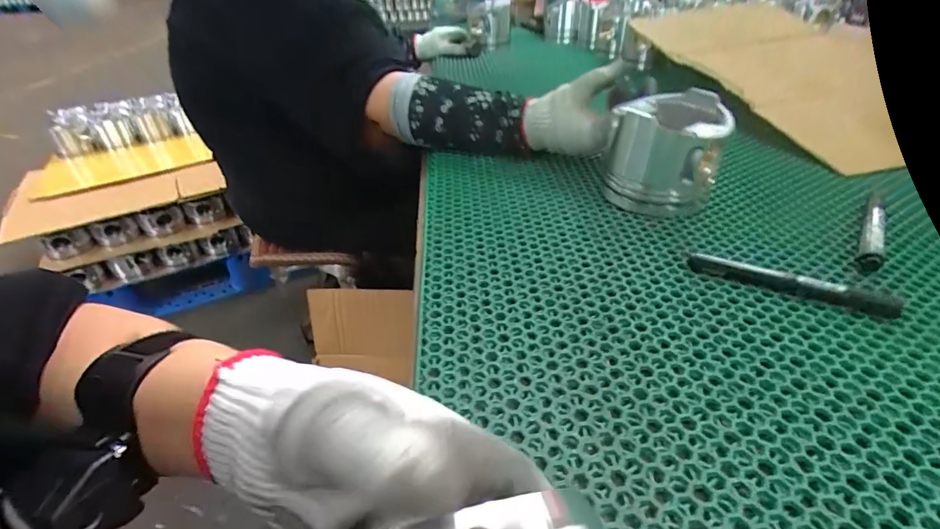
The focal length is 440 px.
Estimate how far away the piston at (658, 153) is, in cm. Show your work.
Opposite edges: (601, 158), (722, 158)
True size ≈ 12.9 cm
Size in pixels = 722 − 601 = 121 px
Distance from the camera = focal length × true size ÷ size in pixels = 440 × 12.9 ÷ 121 = 46.9 cm
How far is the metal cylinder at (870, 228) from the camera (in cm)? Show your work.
Opposite edges: (880, 197), (866, 273)
True size ≈ 7.1 cm
Size in pixels = √((880 − 866)² + (273 − 197)²) = 77 px
Distance from the camera = focal length × true size ÷ size in pixels = 440 × 7.1 ÷ 77 = 40.6 cm
